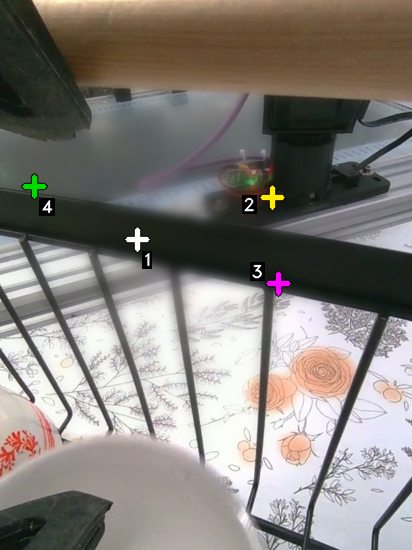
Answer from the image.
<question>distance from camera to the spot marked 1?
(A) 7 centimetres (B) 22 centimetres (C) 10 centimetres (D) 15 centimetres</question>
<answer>(C)</answer>
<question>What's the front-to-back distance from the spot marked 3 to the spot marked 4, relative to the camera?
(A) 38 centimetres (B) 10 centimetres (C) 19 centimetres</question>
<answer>(A)</answer>
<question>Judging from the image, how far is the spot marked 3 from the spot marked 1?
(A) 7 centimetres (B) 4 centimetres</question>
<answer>(B)</answer>
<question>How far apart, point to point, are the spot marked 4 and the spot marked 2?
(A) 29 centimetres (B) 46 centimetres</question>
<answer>(A)</answer>
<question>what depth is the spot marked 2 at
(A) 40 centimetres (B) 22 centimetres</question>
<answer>(A)</answer>
